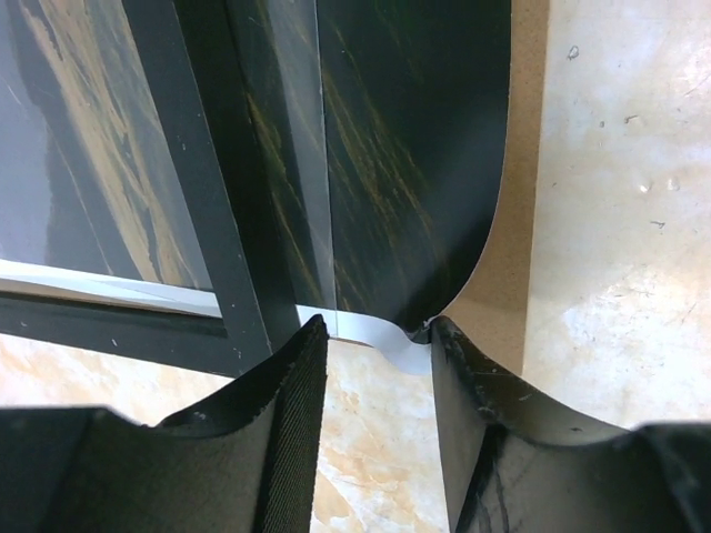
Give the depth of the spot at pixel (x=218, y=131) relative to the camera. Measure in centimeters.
15.5
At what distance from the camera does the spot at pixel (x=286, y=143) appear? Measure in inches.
6.4
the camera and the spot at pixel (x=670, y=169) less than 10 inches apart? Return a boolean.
true
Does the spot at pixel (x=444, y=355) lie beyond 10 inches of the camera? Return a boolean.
false
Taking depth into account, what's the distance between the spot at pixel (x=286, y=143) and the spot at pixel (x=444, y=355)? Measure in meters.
0.090
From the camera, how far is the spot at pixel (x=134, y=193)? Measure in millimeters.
202
